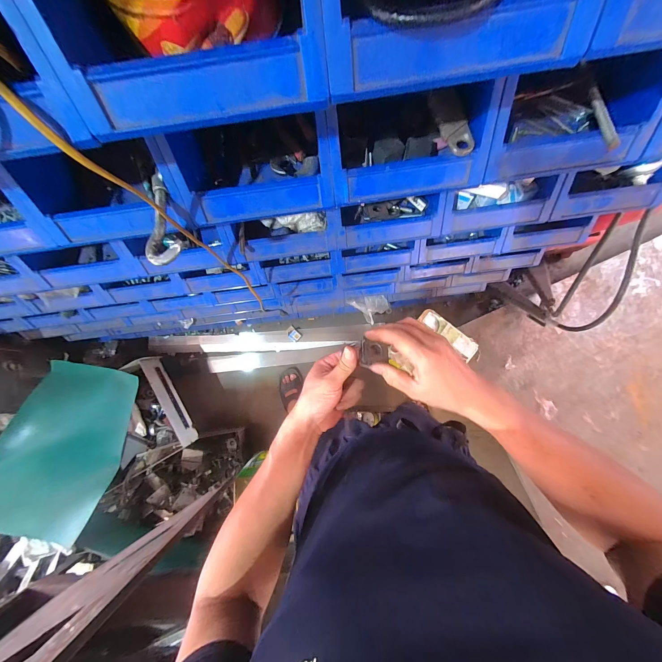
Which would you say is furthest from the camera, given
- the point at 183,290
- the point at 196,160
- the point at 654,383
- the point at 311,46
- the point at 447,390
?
the point at 654,383

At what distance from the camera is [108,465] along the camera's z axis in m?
1.387

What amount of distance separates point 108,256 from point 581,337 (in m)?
1.598

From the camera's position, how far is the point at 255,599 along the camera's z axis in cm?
35.4

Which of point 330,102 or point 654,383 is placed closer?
point 330,102

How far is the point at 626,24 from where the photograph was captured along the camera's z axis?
0.220m

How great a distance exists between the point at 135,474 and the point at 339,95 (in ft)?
5.186

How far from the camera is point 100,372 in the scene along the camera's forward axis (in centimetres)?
117.9

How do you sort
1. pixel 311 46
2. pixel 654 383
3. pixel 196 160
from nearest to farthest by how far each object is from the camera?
pixel 311 46 → pixel 196 160 → pixel 654 383

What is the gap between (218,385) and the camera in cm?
147.3

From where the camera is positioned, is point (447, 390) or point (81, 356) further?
point (81, 356)

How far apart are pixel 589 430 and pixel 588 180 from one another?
3.344ft

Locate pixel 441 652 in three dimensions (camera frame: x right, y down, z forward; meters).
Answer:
(0.067, 0.196, 0.174)

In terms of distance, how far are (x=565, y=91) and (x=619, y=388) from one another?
1.231 meters

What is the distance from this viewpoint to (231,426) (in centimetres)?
144.4

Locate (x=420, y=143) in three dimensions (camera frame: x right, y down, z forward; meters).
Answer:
(0.128, -0.268, 0.409)

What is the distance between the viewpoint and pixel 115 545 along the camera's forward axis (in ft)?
4.822

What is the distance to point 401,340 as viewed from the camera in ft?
1.160

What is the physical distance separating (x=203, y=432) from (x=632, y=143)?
1670 mm

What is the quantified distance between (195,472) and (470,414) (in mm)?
1325

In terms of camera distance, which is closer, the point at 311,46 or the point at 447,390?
the point at 311,46

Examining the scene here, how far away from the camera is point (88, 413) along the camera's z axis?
4.012ft

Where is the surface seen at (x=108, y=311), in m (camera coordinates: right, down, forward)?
(-0.765, -0.067, 0.984)
